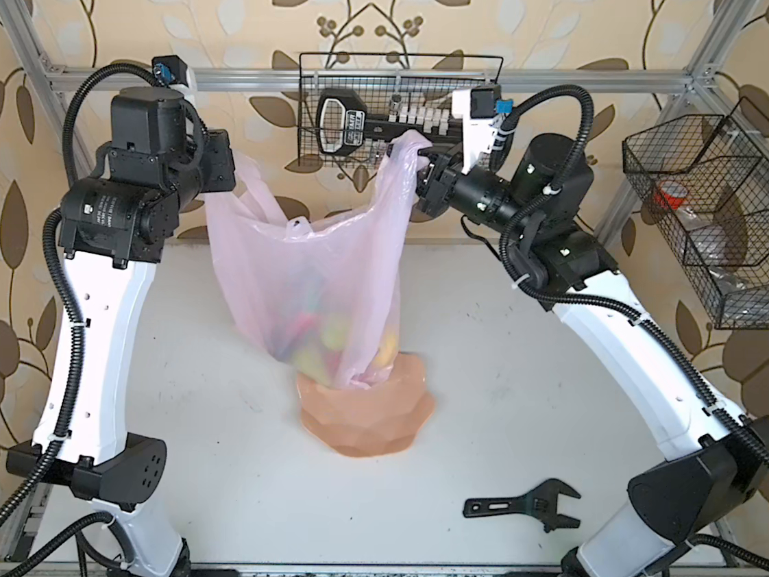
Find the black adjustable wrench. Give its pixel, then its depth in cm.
(542, 499), 83.4 cm
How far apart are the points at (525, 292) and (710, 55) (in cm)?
70.2
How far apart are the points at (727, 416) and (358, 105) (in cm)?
64.0
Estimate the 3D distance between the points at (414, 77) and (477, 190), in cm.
43.7
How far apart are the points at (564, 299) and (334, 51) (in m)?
0.63
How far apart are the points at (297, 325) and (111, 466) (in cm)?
42.1
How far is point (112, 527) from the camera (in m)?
0.53
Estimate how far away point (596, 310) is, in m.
0.49
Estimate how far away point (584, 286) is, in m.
0.51
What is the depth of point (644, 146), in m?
0.87
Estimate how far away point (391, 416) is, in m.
0.92
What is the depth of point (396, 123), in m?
0.84
